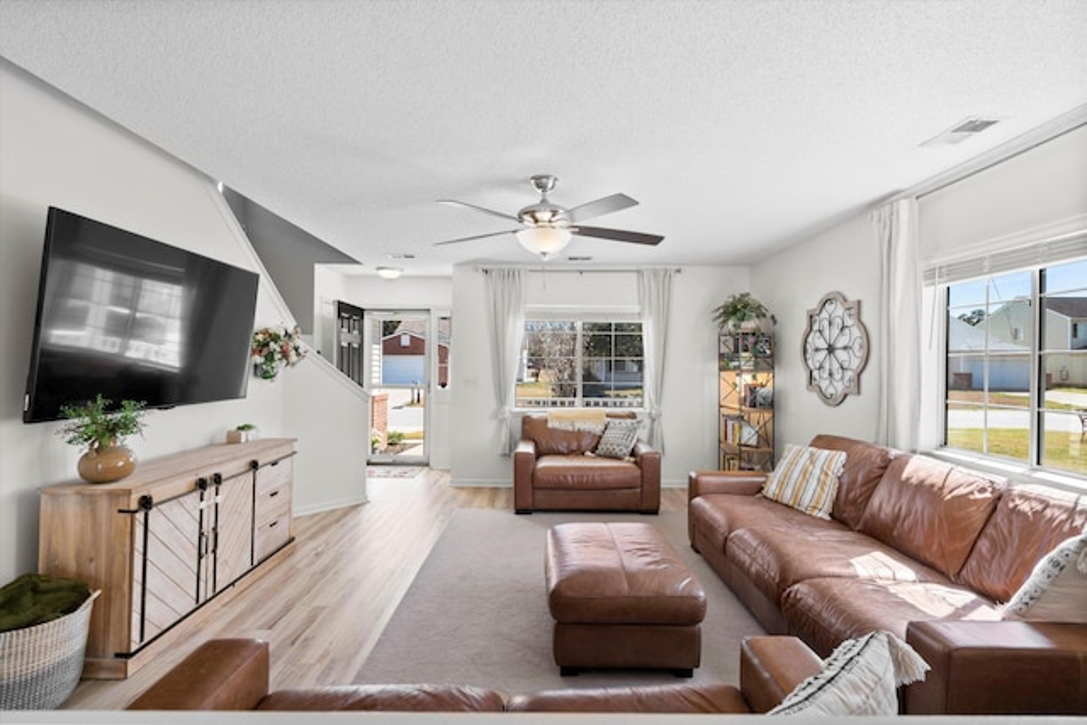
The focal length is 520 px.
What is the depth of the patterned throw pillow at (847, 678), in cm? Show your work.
Endpoints: (766, 714), (929, 666)
Physical size ≈ 34.0 cm
Size in the image = sqrt((929 - 766)^2 + (714 - 666)^2) = 170 px
Distance = focal length * physical size / size in the image = 520 * 34.0 / 170 = 104.0 cm
